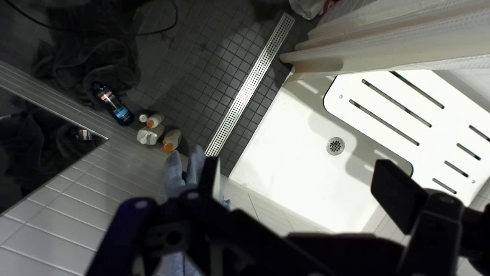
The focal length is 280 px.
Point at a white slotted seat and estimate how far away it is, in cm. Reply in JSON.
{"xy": [402, 114], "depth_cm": 114.3}
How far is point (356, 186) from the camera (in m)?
1.781
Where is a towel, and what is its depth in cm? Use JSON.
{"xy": [174, 168], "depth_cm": 85.2}
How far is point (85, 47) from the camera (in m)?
1.299
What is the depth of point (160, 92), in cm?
150.2
